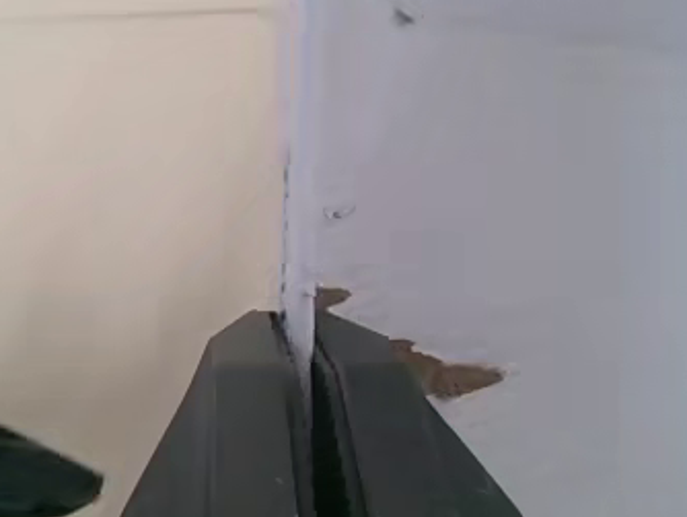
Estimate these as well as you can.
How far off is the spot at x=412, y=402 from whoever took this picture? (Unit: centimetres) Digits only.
7.4

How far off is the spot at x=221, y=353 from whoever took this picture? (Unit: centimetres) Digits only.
8.1

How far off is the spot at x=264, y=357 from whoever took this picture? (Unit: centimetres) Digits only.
8.0

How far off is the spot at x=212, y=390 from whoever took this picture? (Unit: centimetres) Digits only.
7.6

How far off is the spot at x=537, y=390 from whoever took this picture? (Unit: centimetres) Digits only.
11.8

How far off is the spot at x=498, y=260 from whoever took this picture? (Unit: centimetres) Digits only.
12.2

